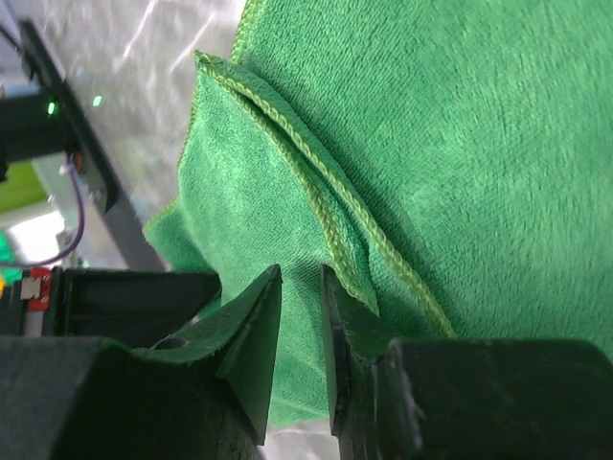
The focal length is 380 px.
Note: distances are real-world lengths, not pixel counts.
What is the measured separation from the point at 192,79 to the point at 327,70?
0.094m

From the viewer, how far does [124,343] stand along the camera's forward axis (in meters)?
0.193

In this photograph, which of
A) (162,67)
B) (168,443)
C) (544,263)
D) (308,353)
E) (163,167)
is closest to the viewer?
(168,443)

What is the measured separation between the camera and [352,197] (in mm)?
121

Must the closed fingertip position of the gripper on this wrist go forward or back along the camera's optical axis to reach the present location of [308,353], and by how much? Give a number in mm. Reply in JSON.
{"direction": "forward", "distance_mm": 23}

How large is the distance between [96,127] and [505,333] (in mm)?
371

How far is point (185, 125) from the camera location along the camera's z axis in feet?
0.679

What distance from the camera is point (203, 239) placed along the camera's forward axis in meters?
0.206

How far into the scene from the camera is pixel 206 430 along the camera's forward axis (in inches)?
2.51

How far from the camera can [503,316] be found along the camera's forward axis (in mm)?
110

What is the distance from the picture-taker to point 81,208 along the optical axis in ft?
1.552

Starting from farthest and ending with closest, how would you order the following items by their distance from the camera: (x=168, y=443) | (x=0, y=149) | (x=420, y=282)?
1. (x=0, y=149)
2. (x=420, y=282)
3. (x=168, y=443)

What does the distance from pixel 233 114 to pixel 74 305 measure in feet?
0.398

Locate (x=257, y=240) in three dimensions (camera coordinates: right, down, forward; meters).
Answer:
(-0.026, 0.005, 0.171)

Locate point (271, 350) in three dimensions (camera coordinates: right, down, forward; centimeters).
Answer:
(-1.5, 4.4, 13.5)

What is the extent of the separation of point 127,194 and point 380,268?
0.298 m

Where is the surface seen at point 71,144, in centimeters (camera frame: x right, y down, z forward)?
(-24.7, -8.5, 37.9)

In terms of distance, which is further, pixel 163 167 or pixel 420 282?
pixel 163 167

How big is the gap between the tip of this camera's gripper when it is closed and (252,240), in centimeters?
3.6

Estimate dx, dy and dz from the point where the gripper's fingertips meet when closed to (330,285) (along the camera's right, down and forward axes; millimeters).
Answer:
(11, 0, -28)

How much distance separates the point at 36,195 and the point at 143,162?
91.4cm

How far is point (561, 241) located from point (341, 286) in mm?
62

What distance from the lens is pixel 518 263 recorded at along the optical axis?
0.101 m

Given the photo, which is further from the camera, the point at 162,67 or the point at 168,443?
the point at 162,67

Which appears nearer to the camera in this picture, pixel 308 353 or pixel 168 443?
pixel 168 443

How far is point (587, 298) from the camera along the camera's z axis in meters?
0.093

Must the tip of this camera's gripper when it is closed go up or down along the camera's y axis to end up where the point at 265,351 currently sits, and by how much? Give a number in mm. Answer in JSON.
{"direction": "down", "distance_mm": 21}
